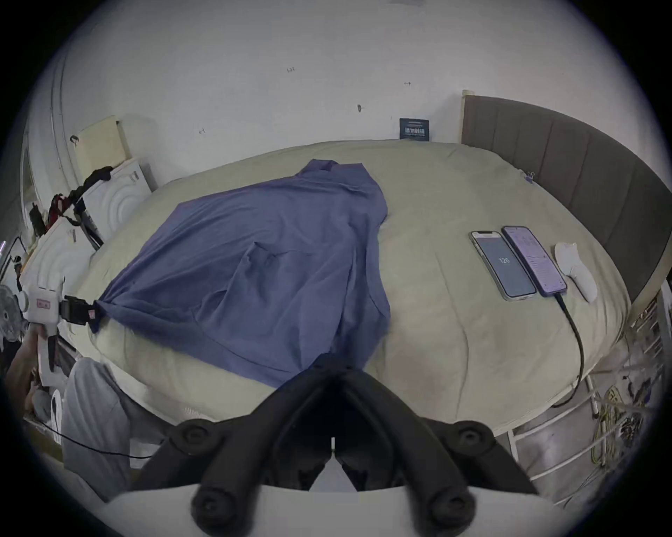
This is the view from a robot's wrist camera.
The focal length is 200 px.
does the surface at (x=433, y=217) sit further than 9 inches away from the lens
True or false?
True
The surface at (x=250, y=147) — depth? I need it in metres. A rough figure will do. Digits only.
1.00
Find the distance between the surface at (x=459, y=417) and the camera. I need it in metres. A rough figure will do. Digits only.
0.13
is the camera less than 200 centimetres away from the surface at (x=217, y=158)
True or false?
True
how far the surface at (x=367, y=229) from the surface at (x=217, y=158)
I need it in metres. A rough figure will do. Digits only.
1.28
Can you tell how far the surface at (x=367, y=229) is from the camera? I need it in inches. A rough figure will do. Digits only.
13
